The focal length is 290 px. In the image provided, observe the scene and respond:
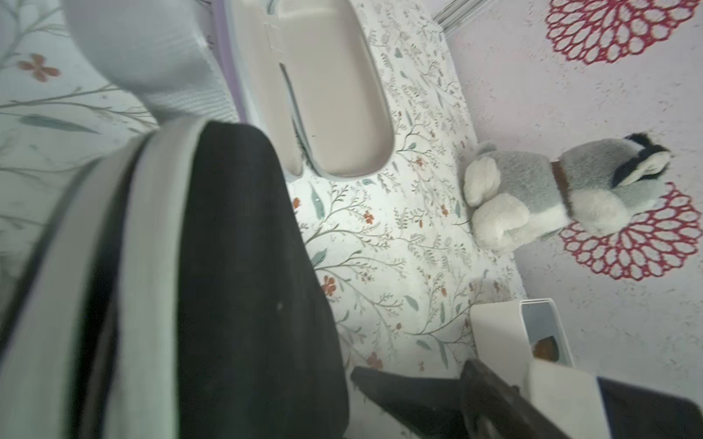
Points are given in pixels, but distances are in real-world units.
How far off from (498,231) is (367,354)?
0.310 meters

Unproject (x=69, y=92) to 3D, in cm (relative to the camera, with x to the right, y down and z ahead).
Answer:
(-14.3, -6.0, 13.4)

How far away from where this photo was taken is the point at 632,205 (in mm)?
403

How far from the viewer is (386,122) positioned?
270mm

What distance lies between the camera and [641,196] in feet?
1.306

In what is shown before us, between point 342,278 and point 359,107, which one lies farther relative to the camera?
point 359,107

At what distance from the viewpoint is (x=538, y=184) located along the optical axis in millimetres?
447

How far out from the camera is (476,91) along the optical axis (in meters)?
0.692

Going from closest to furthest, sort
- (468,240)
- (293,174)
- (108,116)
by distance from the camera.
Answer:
(108,116) → (293,174) → (468,240)

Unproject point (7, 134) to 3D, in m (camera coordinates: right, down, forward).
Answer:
(-0.151, -0.035, 0.114)

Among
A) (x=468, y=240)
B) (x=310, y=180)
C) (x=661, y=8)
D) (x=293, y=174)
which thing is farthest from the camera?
(x=661, y=8)

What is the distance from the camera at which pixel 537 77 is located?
2.034 ft

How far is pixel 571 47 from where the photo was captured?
0.583 m

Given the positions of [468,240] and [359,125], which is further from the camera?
[468,240]

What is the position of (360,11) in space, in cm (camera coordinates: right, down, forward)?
(1.1, -27.4, 40.2)

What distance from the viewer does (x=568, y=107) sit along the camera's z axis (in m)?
0.588

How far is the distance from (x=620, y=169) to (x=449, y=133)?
0.722 ft

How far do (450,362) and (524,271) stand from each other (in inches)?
15.98

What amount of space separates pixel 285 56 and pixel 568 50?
1.984 ft

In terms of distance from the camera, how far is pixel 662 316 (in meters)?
0.515

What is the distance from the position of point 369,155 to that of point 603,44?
56.3 centimetres

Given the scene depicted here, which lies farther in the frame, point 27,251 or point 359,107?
point 359,107

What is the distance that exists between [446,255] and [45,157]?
0.371 meters
